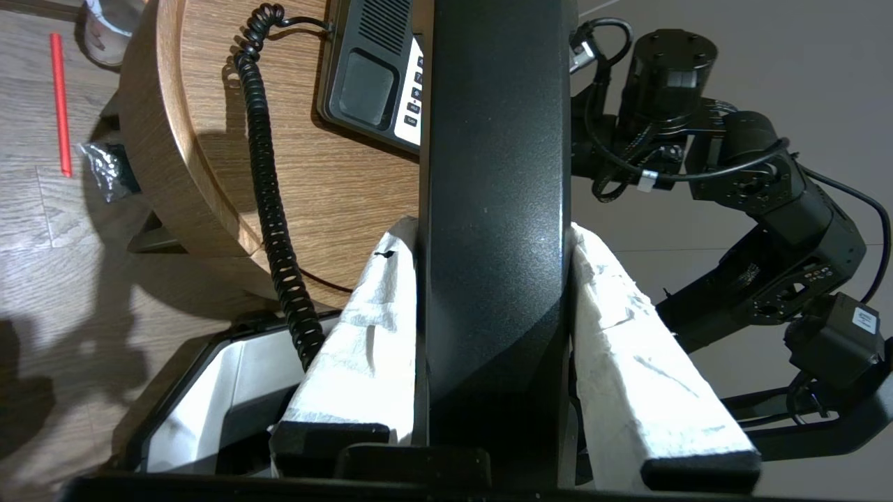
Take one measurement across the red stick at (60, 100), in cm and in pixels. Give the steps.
Actual size ≈ 24.2 cm
Edges: (55, 33), (67, 177)
Apparent size = sqrt((67 - 55)^2 + (177 - 33)^2) = 144 px
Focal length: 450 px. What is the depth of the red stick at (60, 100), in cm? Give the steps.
Depth = focal length * actual size / apparent size = 450 * 24.2 / 144 = 75.6 cm
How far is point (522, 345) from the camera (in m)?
0.092
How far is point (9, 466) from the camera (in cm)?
70.1
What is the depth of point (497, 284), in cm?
9.3
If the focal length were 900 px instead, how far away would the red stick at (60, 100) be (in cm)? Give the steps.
Depth = focal length * actual size / apparent size = 900 * 24.2 / 144 = 151.2 cm
